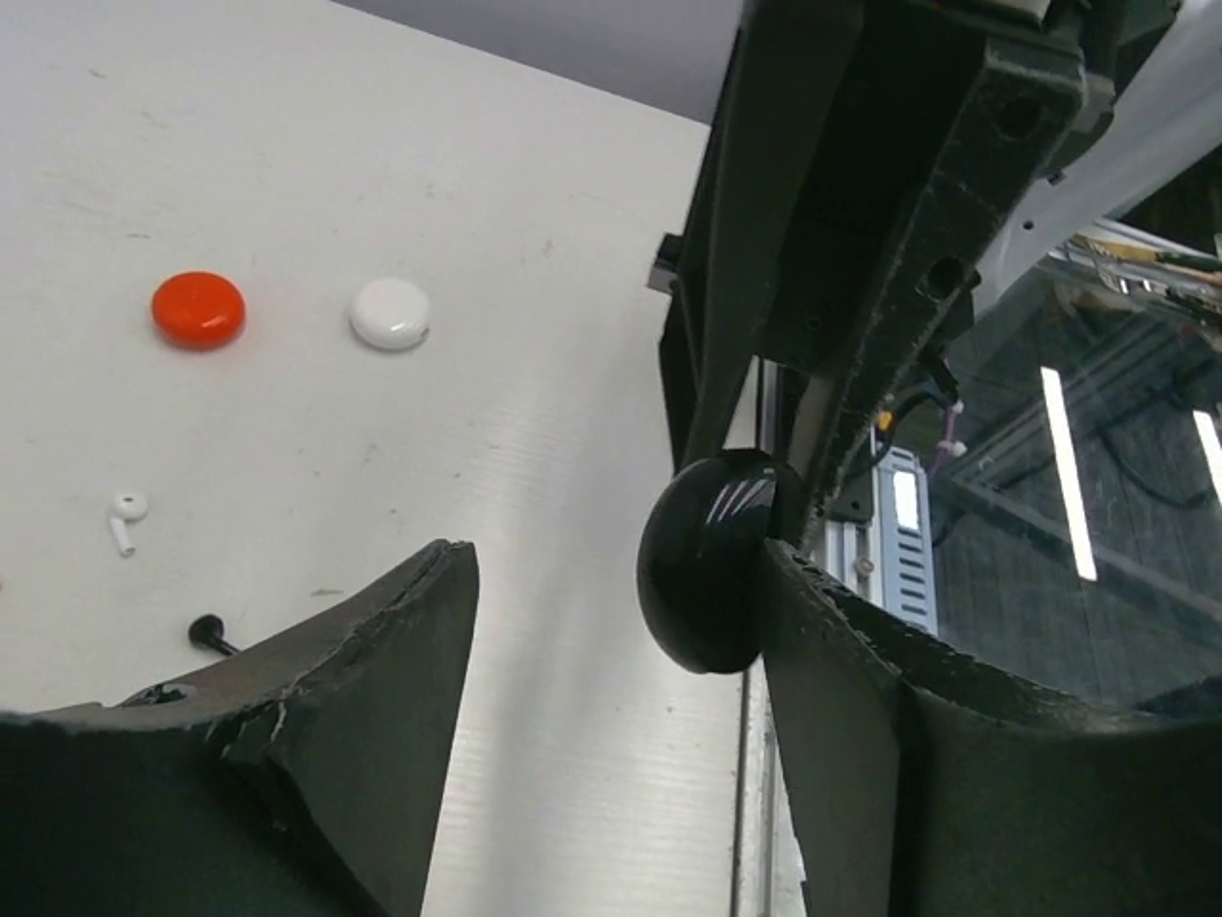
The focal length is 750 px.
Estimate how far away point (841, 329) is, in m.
0.21
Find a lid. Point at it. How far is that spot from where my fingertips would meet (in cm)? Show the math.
Where the fingertips would meet: pixel (612, 557), depth: about 14.9 cm
Lid: pixel (707, 562), depth: about 14.5 cm
Forward = object depth - fingertip depth = 14.5 - 14.9 = -0.4 cm
Right of the fingertips: about 1.8 cm
Down from the fingertips: about 0.1 cm
Distance = sqrt(forward^2 + right^2 + down^2) = sqrt((-0.4)^2 + 1.8^2 + 0.1^2) = 1.8 cm
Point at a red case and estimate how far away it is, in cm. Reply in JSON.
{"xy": [197, 310], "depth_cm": 42.7}
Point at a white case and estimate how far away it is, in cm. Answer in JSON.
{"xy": [390, 314], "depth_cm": 46.2}
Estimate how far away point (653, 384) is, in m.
0.51
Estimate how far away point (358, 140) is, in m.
0.55
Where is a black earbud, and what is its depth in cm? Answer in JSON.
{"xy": [210, 631], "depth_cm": 36.0}
